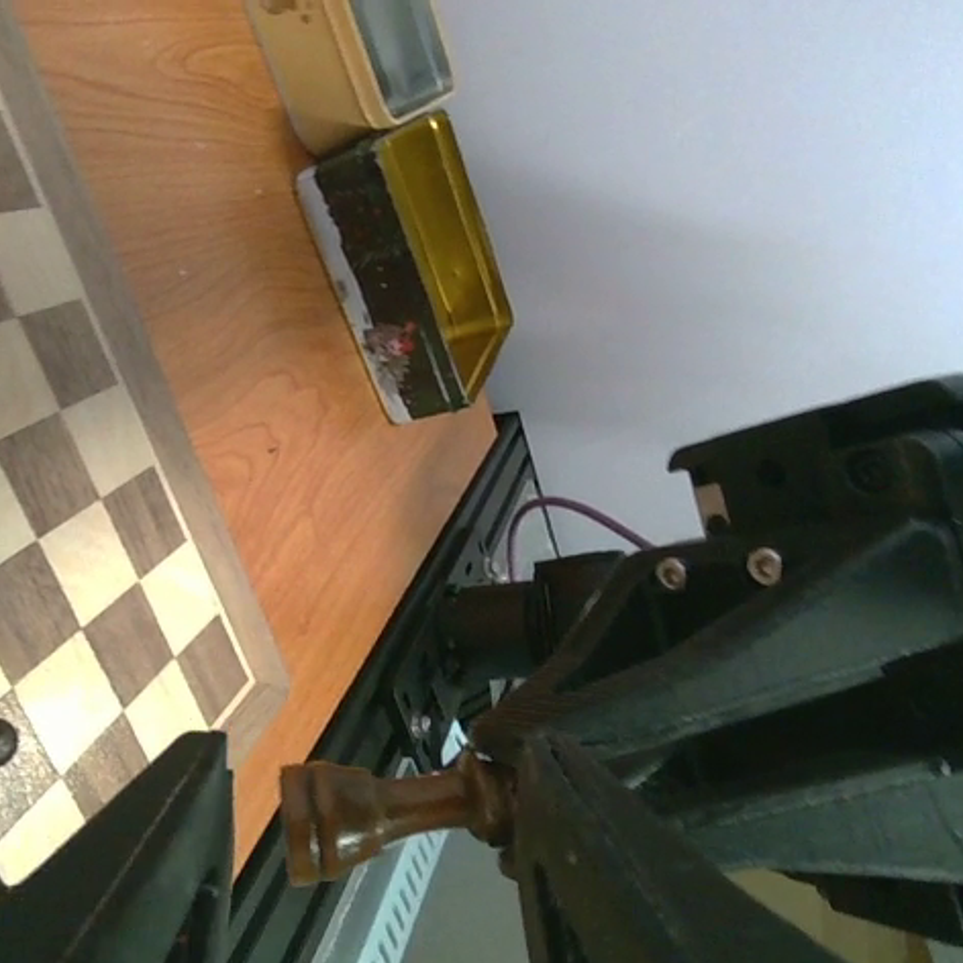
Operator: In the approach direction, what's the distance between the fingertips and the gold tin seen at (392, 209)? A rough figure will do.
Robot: 41 cm
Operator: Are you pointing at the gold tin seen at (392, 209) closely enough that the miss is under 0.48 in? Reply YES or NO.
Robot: NO
